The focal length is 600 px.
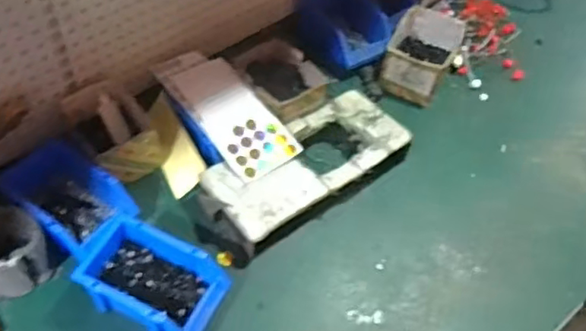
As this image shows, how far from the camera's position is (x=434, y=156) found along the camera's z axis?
1071 millimetres

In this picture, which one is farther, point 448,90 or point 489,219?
point 448,90

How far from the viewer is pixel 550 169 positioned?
1052 millimetres

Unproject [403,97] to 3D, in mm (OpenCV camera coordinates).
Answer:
(208, -128, 1142)

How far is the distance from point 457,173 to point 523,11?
51.5 cm

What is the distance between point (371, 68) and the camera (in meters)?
1.160

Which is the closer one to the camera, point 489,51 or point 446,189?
point 446,189

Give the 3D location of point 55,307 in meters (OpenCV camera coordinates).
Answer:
(-0.332, 0.199, 0.830)

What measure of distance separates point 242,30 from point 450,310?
647 millimetres

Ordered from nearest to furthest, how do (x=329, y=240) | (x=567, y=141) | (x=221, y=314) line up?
(x=221, y=314) < (x=329, y=240) < (x=567, y=141)

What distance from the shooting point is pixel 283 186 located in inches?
36.21

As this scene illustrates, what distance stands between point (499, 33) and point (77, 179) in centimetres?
87.2

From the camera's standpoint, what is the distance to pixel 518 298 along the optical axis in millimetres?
879

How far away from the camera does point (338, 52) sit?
1140 millimetres

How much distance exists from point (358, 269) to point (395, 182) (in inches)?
7.32

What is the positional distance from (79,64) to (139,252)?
0.316 m

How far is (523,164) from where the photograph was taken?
1065 millimetres

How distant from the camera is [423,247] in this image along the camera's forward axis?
3.093ft

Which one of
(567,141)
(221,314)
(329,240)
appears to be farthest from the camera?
(567,141)

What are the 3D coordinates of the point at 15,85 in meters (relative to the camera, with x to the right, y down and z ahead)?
(-0.413, -0.119, 0.884)

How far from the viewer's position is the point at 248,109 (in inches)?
38.37

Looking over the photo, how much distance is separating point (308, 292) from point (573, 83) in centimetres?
73.0

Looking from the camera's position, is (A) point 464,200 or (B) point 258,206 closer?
(B) point 258,206
